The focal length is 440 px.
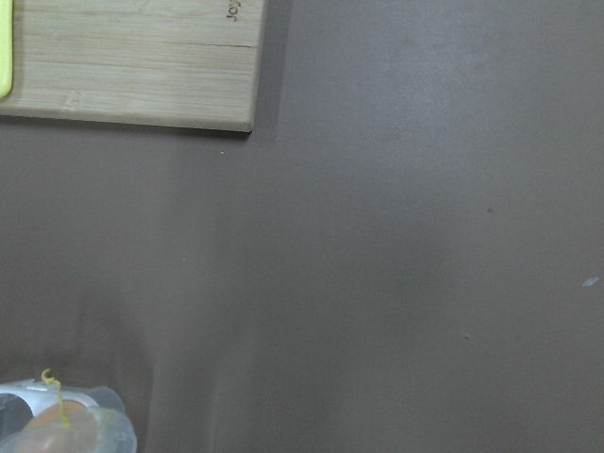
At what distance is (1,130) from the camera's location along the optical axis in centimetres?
36.5

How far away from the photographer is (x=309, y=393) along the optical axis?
12.54 inches

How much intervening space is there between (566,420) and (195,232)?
30.2cm

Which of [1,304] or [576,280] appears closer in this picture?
[576,280]

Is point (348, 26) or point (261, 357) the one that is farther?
point (348, 26)

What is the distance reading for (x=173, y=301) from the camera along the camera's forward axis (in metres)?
0.34

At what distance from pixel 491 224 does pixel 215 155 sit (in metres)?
0.22

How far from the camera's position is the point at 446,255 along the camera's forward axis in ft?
1.07

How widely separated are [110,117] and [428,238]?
10.47 inches

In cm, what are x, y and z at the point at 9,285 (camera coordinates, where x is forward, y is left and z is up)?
(34.5, 23.2, -4.8)

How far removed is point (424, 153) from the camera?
13.36 inches

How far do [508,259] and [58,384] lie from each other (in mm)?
335

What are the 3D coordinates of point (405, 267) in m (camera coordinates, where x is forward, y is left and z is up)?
(0.327, -0.077, -0.032)

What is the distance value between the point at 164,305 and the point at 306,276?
11.1cm

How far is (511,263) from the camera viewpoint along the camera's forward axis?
32.3cm

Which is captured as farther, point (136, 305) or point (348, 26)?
point (348, 26)

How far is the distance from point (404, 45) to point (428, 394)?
0.27 m

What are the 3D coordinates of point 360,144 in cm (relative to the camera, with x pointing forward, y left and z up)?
(34.4, -4.5, 6.3)

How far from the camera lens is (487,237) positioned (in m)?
0.33

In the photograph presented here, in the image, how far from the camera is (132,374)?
12.92 inches

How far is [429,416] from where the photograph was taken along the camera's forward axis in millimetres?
311
